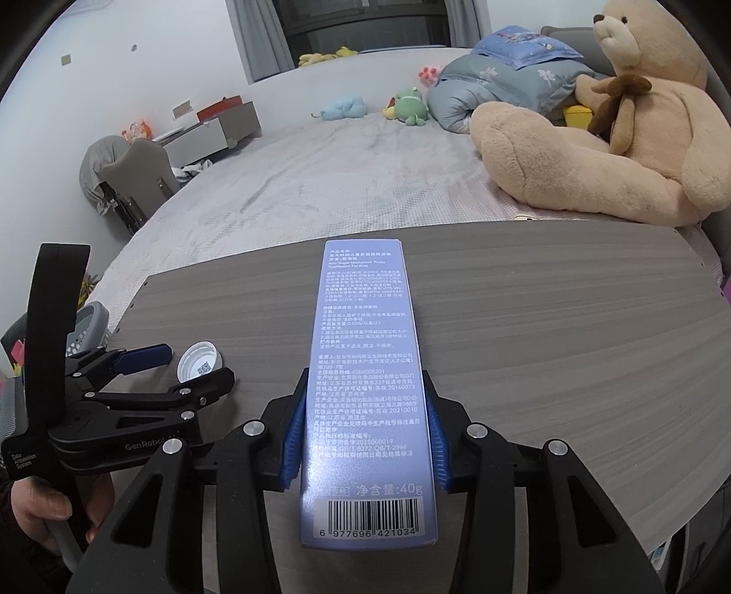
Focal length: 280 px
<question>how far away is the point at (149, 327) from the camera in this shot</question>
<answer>I'd estimate 0.241 m.</answer>
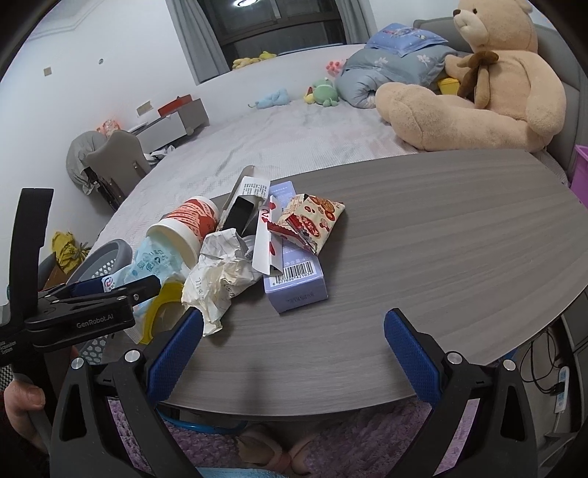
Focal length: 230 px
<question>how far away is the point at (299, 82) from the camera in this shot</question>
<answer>I'd estimate 1.359 m.</answer>
